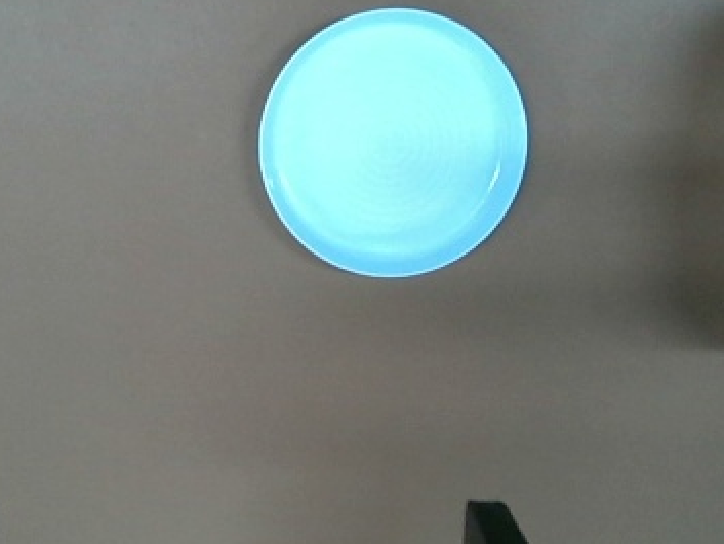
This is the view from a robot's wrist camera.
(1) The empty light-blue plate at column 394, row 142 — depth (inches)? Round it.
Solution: 22 in
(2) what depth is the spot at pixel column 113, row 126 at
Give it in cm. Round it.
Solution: 55 cm
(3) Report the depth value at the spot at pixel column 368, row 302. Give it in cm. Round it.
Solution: 60 cm
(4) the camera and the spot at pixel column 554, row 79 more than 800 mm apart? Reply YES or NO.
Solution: NO
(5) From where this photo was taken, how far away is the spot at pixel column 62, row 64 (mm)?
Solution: 538 mm
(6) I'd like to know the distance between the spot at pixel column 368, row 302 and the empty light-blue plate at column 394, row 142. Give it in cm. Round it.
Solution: 12 cm
